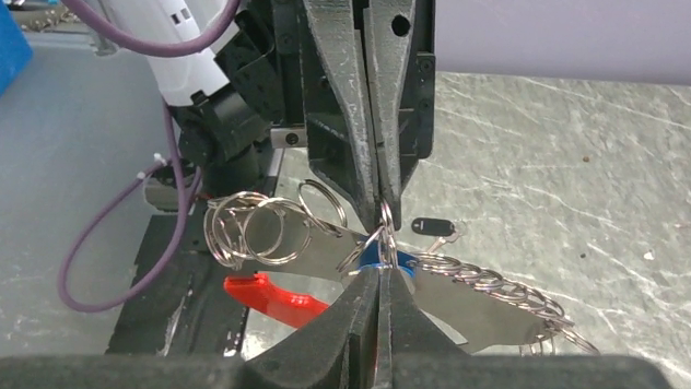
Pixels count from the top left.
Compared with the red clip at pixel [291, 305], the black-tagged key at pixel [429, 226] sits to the right in the photo.
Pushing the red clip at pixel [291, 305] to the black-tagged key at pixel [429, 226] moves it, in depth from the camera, farther
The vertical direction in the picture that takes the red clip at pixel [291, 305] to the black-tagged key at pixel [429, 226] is up.
